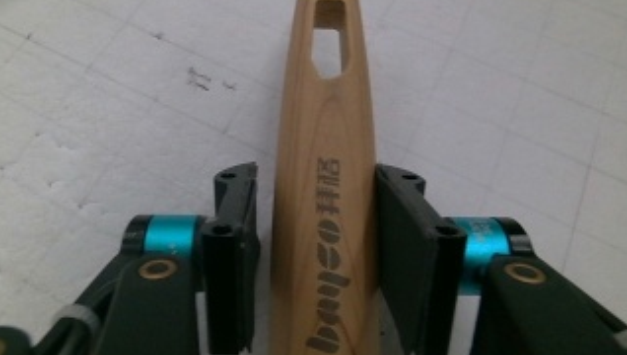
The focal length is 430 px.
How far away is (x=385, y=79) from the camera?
0.13 metres

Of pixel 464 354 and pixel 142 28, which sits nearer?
pixel 464 354

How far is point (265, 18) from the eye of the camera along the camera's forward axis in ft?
0.45

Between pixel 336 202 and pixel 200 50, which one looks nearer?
pixel 336 202

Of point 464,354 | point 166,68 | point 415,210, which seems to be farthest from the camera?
point 166,68

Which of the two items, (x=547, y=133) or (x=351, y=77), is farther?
(x=547, y=133)

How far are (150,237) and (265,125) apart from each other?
5.9 centimetres

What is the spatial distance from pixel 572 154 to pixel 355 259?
86mm

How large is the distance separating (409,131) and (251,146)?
0.05 metres

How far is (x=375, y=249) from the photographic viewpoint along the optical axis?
0.08m

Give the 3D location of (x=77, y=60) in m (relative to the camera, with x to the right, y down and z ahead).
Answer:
(-0.073, -0.036, 0.125)

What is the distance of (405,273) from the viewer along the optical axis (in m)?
0.08

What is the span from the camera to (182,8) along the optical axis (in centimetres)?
13.6

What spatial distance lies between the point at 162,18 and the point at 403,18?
0.08m

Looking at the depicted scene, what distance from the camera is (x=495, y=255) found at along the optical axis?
0.249ft

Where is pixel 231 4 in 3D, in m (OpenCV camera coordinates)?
(-0.027, -0.057, 0.138)

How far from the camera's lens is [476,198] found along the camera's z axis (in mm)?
122

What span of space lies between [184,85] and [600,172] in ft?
0.40

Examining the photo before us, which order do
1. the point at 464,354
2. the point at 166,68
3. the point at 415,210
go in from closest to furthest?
the point at 415,210 < the point at 464,354 < the point at 166,68

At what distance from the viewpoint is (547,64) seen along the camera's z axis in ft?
0.46

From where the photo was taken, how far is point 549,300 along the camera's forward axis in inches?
2.53

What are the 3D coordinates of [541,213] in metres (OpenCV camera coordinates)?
(0.061, 0.010, 0.122)

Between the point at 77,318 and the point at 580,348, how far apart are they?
6.8 centimetres
